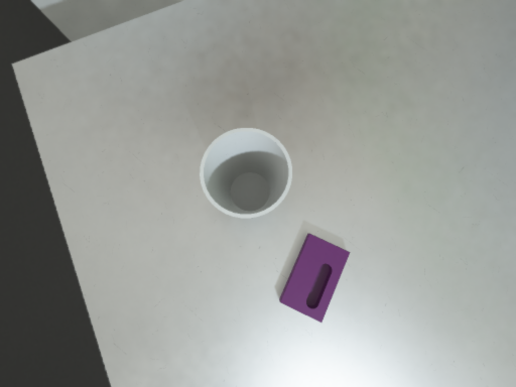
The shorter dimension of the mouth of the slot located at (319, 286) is 1.4cm.
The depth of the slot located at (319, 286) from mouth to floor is 1.2cm.
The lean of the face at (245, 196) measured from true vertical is 90°.
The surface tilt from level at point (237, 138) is 83°.
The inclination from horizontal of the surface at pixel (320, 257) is 0°.
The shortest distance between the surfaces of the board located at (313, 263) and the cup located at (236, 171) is 5.5cm.
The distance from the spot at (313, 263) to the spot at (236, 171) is 13.2cm.
